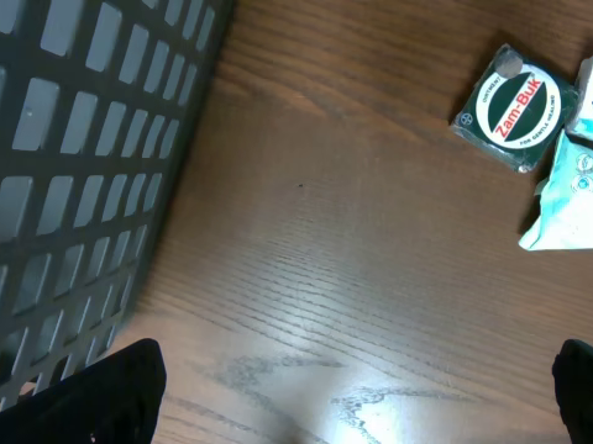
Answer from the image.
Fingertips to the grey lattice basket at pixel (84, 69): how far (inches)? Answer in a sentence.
The separation between the fingertips and the grey lattice basket measures 6.0 inches.
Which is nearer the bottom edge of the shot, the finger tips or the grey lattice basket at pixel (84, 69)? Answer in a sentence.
The finger tips are closer to the bottom edge than the grey lattice basket at pixel (84, 69).
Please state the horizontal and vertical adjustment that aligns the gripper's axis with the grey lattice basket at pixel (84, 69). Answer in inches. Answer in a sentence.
The alignment correction needed for the grey lattice basket at pixel (84, 69) in the gripper's own frame is 4.1 inches left and 2.3 inches up.
